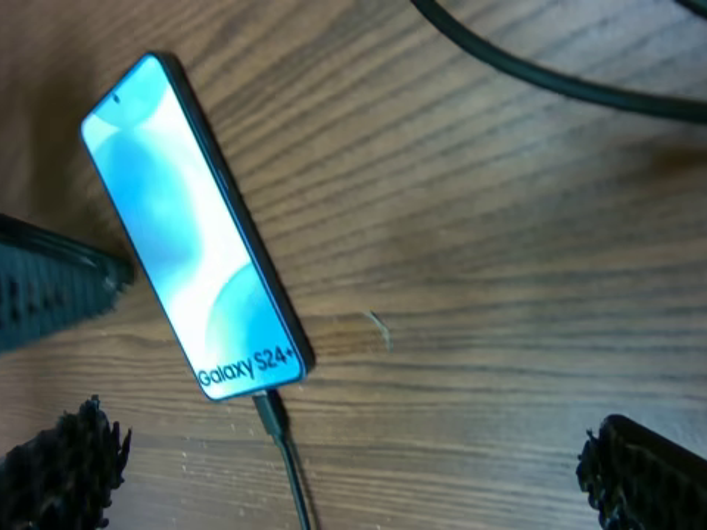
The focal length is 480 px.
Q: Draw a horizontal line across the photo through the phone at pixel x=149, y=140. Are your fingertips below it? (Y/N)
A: Y.
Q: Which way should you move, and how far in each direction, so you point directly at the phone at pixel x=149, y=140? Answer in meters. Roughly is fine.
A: Slide 0.10 meters left and 0.03 meters up.
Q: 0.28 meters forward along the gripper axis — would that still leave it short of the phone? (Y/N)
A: N
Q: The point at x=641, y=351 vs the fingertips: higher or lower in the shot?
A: The point at x=641, y=351 is higher in the shot.
